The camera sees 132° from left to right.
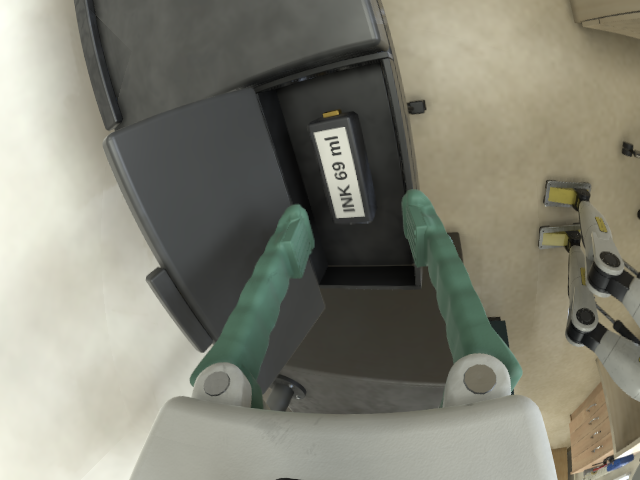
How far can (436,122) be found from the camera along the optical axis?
870 mm

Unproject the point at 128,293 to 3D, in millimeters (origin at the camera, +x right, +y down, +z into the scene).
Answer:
(-594, 166, 712)

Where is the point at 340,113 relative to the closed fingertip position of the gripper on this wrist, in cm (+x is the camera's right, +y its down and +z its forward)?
(-0.4, -10.8, 6.9)

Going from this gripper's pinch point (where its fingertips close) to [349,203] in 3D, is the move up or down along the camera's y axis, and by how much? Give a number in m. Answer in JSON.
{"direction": "up", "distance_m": 0.024}

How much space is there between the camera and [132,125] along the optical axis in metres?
0.123

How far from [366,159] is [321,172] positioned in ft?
0.153

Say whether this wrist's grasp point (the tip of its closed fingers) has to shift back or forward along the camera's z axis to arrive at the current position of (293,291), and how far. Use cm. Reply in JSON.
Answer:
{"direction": "forward", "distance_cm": 8.3}

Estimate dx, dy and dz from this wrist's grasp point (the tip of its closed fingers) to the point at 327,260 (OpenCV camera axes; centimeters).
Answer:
(-1.3, 3.9, 19.3)

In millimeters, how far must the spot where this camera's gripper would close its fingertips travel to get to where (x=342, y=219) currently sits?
110

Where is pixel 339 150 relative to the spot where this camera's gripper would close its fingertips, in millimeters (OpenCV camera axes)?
(-5, -70, 69)

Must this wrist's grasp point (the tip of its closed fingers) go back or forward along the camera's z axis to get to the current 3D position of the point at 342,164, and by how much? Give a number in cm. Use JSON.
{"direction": "forward", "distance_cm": 7.6}

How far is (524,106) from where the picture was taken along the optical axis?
2.329ft

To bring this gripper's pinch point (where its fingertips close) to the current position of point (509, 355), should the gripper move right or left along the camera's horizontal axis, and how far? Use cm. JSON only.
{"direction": "right", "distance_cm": 3.2}

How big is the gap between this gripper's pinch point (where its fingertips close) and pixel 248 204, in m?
0.084

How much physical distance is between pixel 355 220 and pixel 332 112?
0.358 ft

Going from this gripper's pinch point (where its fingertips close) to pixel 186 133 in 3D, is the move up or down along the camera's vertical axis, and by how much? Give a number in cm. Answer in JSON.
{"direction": "up", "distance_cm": 5.5}

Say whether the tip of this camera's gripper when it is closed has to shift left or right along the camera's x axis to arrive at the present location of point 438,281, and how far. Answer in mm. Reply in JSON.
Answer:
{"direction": "right", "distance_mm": 26}

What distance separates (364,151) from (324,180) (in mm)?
49

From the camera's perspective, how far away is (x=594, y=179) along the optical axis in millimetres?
707

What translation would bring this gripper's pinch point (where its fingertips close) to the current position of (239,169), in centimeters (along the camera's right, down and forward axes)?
(-8.2, -4.0, 1.9)
